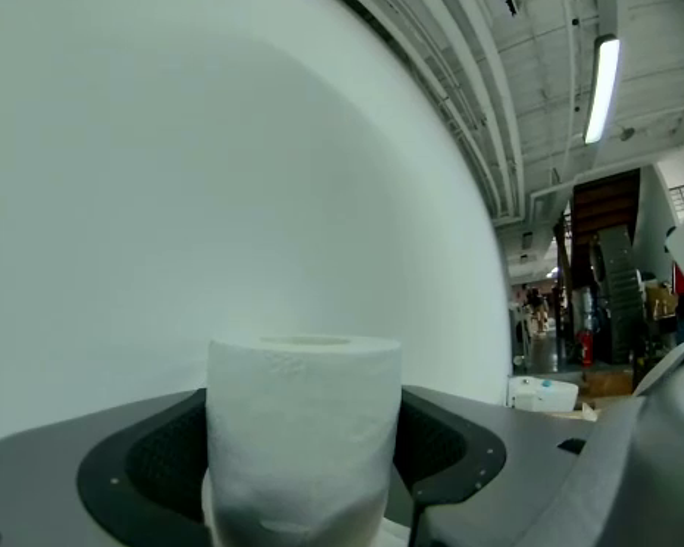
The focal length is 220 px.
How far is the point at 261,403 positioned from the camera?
0.214 feet

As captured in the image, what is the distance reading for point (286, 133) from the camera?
18.0 cm

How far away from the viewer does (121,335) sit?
2.67 inches

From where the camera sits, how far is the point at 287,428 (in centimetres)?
6.5

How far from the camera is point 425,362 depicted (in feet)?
0.98

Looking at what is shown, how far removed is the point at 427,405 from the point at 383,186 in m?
0.28

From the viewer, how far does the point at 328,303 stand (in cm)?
17.6

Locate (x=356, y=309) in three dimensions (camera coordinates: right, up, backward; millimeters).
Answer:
(14, -33, -201)

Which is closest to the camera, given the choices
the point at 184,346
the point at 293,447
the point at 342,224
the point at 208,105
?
the point at 293,447

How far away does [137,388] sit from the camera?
6.8 centimetres

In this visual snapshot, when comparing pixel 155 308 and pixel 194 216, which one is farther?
pixel 194 216

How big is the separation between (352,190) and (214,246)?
0.17m

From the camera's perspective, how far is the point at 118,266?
0.07m

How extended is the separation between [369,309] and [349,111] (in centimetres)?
28.3

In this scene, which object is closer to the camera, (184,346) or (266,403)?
(266,403)

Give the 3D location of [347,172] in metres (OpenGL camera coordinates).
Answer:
(0.009, 0.113, -0.241)

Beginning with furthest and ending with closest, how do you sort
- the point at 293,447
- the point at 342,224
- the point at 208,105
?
the point at 342,224
the point at 208,105
the point at 293,447

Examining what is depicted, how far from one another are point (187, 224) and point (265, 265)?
0.05 meters

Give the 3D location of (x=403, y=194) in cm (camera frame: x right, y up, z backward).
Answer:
(10.0, 12.5, -34.9)

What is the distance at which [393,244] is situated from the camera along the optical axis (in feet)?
0.93

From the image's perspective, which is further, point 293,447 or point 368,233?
point 368,233

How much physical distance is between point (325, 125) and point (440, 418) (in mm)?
281

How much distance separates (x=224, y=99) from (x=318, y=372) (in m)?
0.20
